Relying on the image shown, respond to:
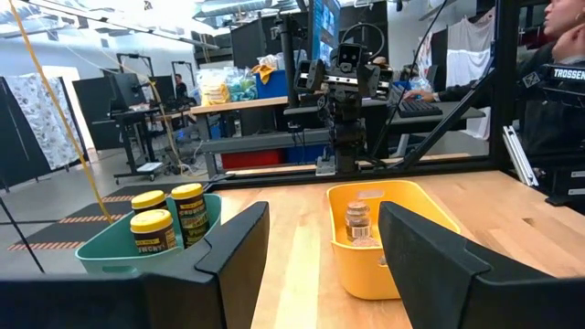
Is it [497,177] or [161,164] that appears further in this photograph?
[161,164]

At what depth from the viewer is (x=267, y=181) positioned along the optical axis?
78.9cm

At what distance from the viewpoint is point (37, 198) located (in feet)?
12.64

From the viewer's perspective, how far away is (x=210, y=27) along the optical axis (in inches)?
192.24

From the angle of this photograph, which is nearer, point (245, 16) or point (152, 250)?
point (152, 250)

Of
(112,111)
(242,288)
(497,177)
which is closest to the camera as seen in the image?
(242,288)

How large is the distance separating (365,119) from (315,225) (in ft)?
2.72

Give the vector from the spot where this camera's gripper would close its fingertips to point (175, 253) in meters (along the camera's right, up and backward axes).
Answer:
(-0.157, -0.087, -0.254)

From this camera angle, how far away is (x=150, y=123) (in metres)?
4.42

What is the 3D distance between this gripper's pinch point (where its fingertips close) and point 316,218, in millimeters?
469

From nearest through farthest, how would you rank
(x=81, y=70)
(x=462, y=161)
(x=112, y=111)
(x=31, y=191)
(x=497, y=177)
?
1. (x=497, y=177)
2. (x=462, y=161)
3. (x=112, y=111)
4. (x=31, y=191)
5. (x=81, y=70)

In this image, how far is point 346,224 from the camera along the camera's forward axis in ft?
1.56

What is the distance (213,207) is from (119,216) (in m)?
2.90

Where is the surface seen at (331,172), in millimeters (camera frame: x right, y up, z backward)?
(95, -13, -776)

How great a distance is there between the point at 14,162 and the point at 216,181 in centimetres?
537.7

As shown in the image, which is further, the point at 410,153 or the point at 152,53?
the point at 152,53

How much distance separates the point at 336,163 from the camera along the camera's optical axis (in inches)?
30.24

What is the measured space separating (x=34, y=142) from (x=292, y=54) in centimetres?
539.8

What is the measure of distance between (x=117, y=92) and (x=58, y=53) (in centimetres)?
168.3

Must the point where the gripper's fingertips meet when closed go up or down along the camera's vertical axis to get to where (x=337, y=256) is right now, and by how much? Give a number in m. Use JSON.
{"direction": "down", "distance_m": 0.082}

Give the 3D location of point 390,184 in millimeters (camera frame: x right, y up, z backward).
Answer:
(159, -28, -493)

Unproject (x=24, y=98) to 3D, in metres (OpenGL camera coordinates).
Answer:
(-4.295, 1.098, -4.651)

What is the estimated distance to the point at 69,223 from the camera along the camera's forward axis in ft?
9.60

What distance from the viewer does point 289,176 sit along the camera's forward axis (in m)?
0.80

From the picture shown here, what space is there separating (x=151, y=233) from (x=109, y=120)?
4.51m

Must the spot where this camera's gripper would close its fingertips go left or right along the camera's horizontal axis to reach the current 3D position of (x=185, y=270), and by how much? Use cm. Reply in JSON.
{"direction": "left", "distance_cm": 3.3}

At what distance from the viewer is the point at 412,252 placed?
81 millimetres
